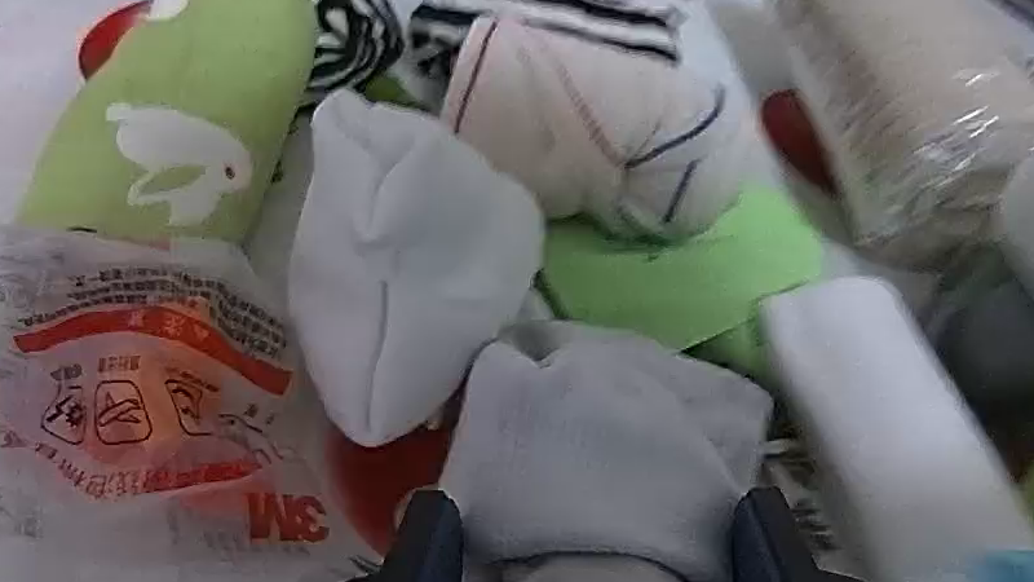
**Given the white cloth at (416, 252), is the green cloth at (166, 148) left or right of it in the image?
A. left
B. right**
A

**Can you confirm whether the white cloth at (416, 252) is narrower than 0.12 metres?
A. Yes
B. No**
A

**Judging by the image, which way, down or up, should the green cloth at (166, 148) go to reach the white cloth at (416, 252)?
A. up
B. down**
B

